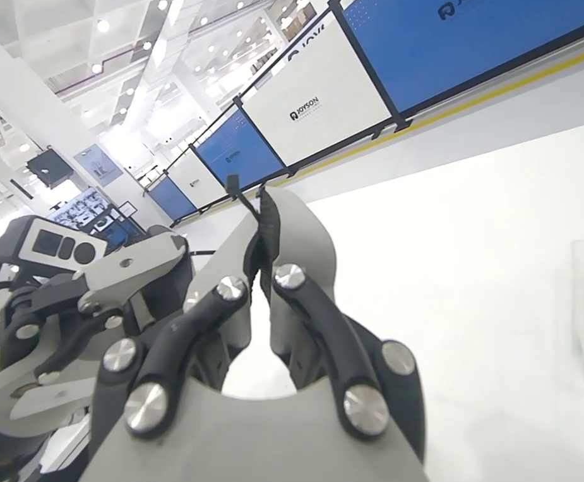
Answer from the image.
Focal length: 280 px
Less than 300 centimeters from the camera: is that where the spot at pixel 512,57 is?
Yes.

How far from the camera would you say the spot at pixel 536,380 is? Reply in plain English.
In this image, the depth of the spot at pixel 536,380 is roughly 20.8 centimeters.

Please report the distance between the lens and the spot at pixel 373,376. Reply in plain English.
The range from the camera to the spot at pixel 373,376 is 6.5 centimeters.

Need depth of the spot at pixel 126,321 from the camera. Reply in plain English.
Relative to the camera, the spot at pixel 126,321 sits at a depth of 15.7 centimeters.

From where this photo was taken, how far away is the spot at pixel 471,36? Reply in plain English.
The spot at pixel 471,36 appears at a camera distance of 156.6 centimeters.

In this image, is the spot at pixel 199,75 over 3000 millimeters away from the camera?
Yes.

